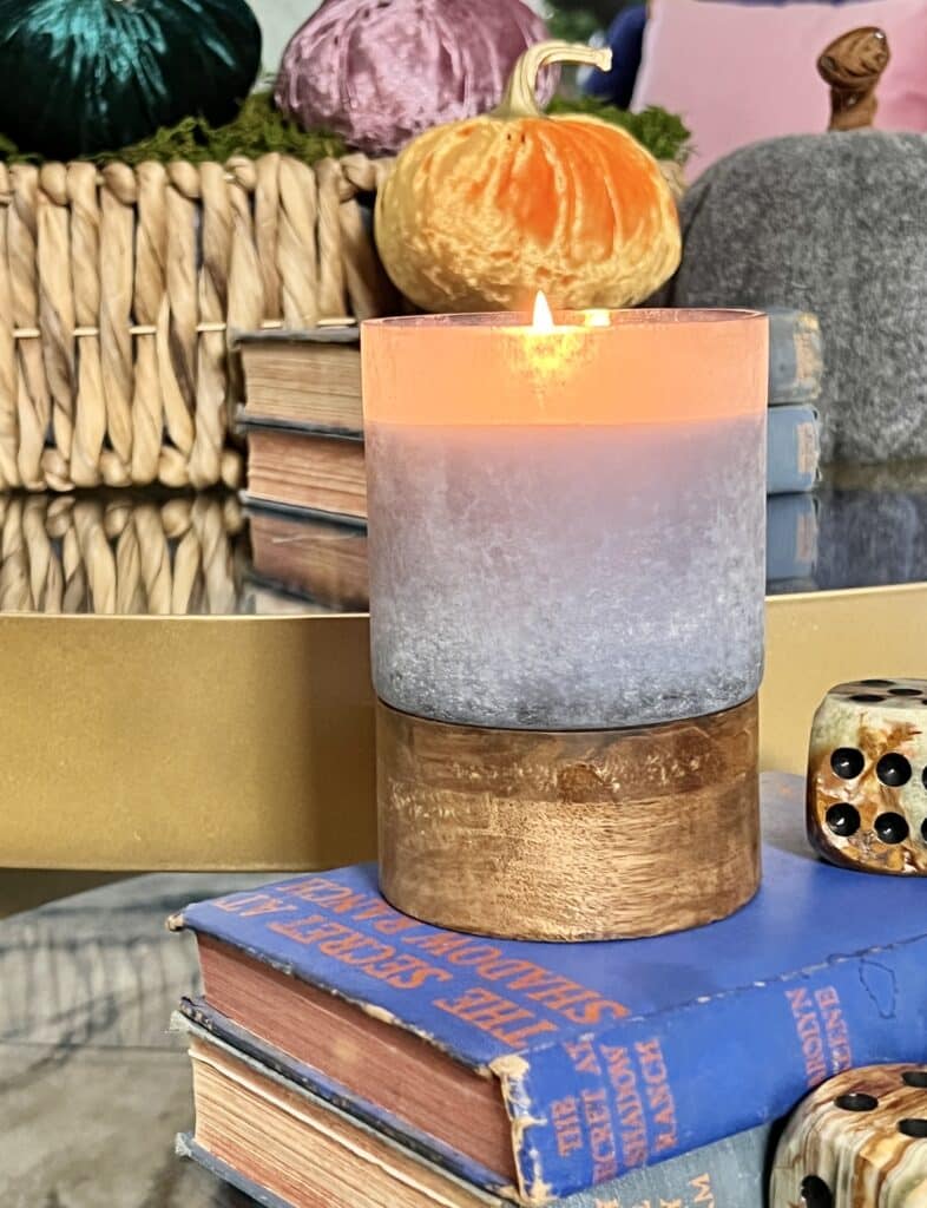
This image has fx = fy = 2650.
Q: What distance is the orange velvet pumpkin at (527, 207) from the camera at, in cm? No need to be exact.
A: 91
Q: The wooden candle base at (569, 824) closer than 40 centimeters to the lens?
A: no
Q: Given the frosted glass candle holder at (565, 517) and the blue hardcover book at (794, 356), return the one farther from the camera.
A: blue hardcover book
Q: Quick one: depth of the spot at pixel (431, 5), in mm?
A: 1064
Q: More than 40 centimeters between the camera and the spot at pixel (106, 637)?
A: yes
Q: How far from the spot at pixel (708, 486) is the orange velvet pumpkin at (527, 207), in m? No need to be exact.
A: 0.30
